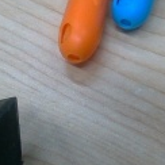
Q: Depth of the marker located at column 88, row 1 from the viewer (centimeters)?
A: 11.8 centimeters
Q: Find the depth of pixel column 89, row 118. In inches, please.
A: 4.3 inches
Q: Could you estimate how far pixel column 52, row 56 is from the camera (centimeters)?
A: 12.5 centimeters
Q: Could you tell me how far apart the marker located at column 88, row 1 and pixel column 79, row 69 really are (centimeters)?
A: 2.7 centimeters
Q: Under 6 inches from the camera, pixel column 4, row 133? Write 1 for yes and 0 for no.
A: 1
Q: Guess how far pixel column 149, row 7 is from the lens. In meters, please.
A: 0.121 meters
